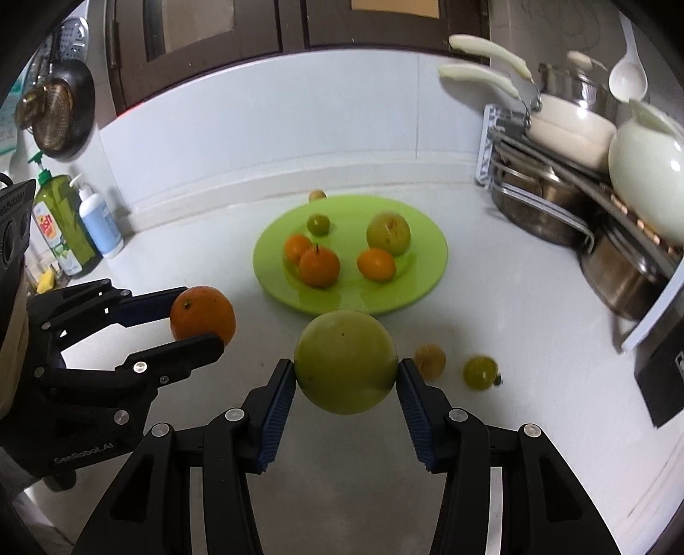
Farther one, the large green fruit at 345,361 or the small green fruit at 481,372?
the small green fruit
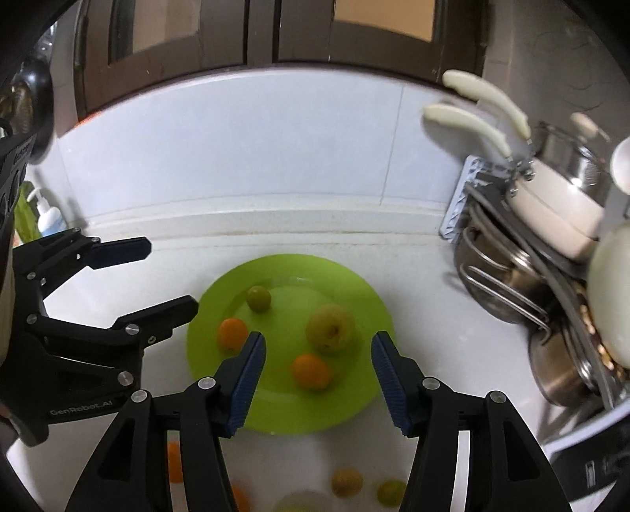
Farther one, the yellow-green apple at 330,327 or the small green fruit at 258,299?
the small green fruit
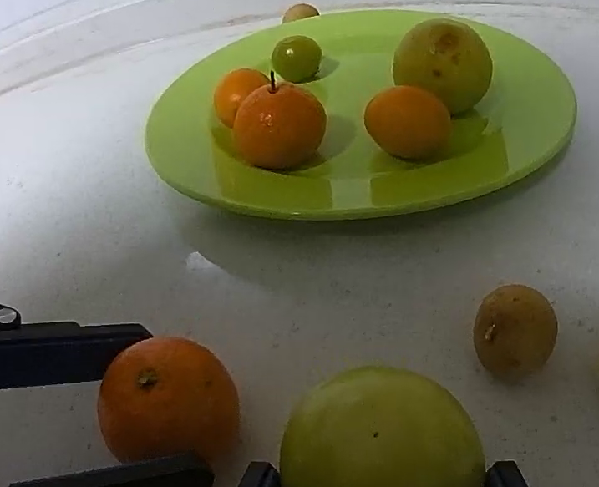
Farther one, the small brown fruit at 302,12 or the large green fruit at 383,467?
the small brown fruit
